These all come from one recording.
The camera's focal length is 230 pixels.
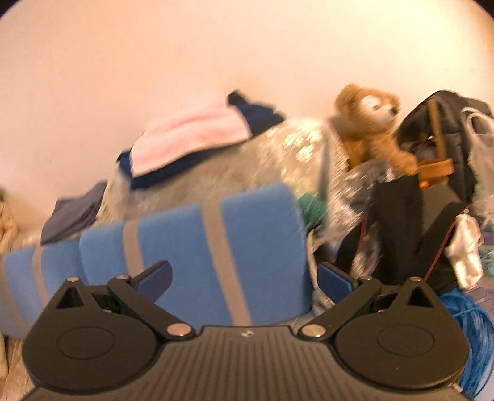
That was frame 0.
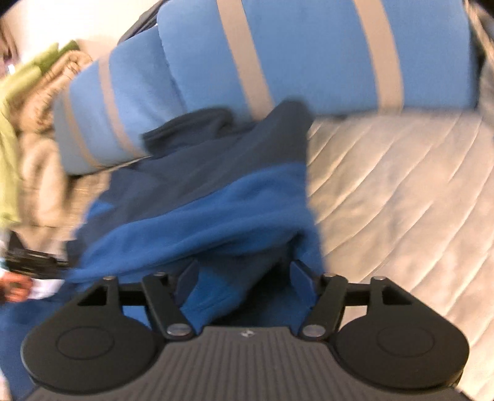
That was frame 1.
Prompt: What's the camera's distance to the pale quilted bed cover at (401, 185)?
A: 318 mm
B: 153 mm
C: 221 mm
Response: C

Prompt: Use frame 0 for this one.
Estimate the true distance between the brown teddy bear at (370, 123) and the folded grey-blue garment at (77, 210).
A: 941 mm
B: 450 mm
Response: A

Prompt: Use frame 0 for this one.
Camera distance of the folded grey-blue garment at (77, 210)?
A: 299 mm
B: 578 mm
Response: B

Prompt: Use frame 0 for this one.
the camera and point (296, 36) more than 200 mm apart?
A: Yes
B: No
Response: A

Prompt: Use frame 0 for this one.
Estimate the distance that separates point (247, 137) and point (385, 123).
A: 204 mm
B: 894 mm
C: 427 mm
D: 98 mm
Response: C

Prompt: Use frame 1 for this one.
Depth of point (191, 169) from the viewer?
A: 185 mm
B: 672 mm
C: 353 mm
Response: C

